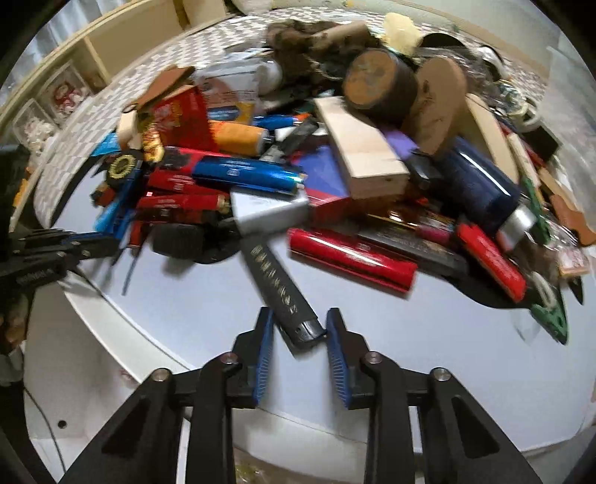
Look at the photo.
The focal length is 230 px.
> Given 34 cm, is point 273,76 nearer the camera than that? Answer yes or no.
Yes
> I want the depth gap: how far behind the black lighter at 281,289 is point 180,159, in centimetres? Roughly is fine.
4
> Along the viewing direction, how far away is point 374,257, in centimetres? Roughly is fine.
13
